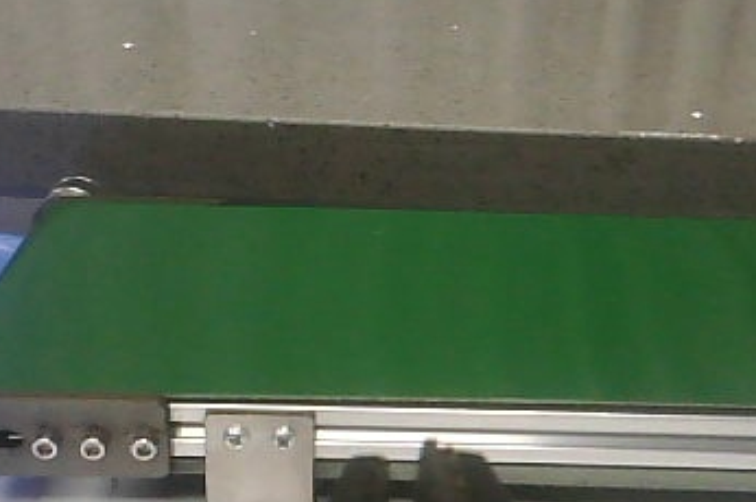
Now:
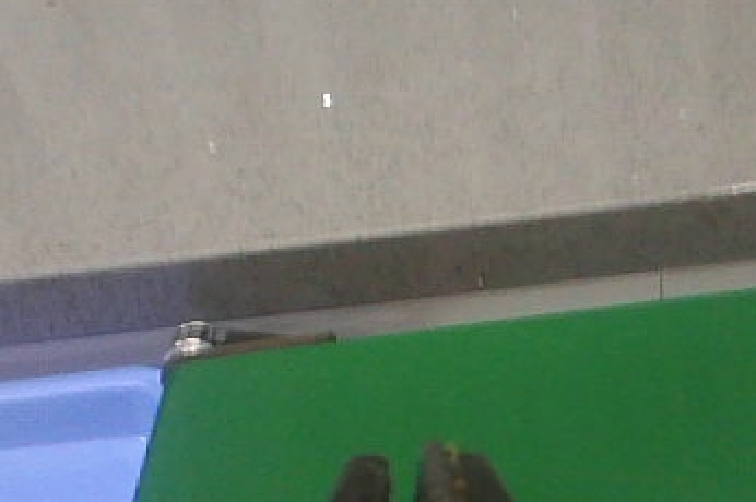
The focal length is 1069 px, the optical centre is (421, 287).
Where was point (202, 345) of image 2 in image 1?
[84, 194]
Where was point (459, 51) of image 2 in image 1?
[390, 21]
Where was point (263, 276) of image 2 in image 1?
[161, 146]
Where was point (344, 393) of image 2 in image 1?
[229, 242]
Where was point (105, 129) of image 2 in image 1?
[19, 22]
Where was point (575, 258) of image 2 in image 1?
[480, 182]
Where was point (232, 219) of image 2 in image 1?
[139, 92]
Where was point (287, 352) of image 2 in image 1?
[175, 206]
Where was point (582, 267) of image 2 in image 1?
[485, 193]
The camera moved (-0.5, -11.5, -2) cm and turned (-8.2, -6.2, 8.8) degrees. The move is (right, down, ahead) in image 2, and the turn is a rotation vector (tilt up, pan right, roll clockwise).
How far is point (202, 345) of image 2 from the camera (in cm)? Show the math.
Same point in image 1: (84, 194)
Lens distortion: small
Without the rotation = (84, 194) rotated by (8.2, 6.2, -8.8) degrees = (180, 86)
Shift in y = 86 - 345 = -259 px
Pixels from centre = 86 - 287 = -201 px
Depth = (focal length * move down - pixels from centre * move ahead) / shift = (1069 * (-11.5) - (-201) * (-2)) / (-259) = (-12293.5 - 402) / (-259) = -12695.5 / (-259) = 49.0 cm
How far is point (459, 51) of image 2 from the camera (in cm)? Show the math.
Same point in image 1: (390, 21)
Lens distortion: small
Without the rotation = (390, 21) rotated by (8.2, 6.2, -8.8) degrees = (452, -149)
Shift in y = -149 - 51 = -200 px
Pixels from centre = -149 - 287 = -436 px
Depth = (focal length * move down - pixels from centre * move ahead) / shift = (1069 * (-11.5) - (-436) * (-2)) / (-200) = (-12293.5 - 872) / (-200) = -13165.5 / (-200) = 65.8 cm
